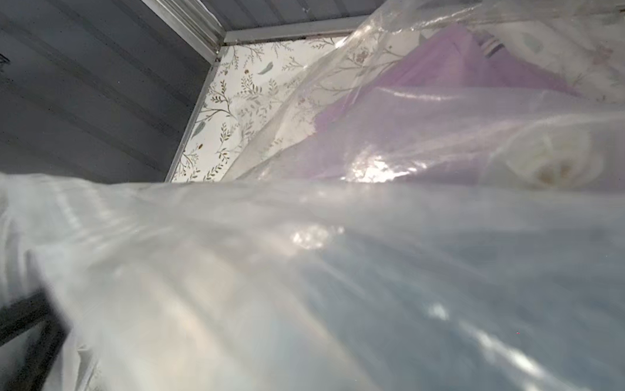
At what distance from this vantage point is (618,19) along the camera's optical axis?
343mm

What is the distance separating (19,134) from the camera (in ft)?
1.552

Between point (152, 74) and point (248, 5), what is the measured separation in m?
0.180

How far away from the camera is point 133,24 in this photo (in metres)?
0.556

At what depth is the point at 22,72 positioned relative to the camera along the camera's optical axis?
46.6 centimetres

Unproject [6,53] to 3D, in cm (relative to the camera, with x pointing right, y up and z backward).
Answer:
(-35.4, 15.4, -45.1)

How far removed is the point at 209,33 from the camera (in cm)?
65.0

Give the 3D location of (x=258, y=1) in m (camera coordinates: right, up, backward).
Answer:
(-0.083, 0.277, -0.593)

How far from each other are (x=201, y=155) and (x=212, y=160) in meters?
0.026

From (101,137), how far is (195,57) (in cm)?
19.5

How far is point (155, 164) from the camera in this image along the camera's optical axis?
0.624 metres

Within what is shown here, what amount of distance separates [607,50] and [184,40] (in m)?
0.554

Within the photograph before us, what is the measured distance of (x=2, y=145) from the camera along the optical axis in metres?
0.462

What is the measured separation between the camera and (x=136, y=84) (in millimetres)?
575
